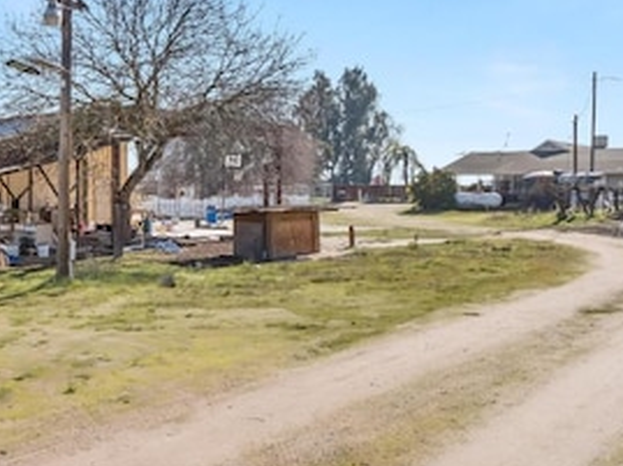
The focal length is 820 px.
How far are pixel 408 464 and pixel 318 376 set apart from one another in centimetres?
254

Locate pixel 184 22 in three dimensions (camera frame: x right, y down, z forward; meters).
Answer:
(-3.51, -5.80, 22.05)

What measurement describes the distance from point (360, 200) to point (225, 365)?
6240cm

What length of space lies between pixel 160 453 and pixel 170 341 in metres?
4.21

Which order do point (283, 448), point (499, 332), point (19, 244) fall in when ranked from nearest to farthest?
point (283, 448) < point (499, 332) < point (19, 244)

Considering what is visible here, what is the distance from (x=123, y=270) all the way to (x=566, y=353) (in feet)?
35.0

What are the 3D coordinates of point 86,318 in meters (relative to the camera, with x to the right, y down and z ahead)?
(-3.28, 1.26, 11.65)

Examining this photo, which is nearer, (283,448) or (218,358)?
(283,448)

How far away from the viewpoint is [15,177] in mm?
22215

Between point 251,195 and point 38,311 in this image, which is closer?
point 38,311

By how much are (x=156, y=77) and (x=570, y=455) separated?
696 inches

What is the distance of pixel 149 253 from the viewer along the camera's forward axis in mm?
22837

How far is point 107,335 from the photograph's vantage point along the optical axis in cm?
1032

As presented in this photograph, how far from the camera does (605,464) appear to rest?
6209mm

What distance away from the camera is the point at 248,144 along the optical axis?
77.6 ft

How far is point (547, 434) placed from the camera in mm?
6848

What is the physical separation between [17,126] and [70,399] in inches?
680

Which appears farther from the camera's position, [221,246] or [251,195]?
[251,195]

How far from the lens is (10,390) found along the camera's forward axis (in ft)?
23.9

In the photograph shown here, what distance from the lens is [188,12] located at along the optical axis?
72.4 feet

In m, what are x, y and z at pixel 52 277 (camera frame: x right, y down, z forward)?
(-5.37, 0.94, 16.39)

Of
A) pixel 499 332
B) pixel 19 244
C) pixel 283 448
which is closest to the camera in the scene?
pixel 283 448

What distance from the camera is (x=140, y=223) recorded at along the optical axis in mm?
26880
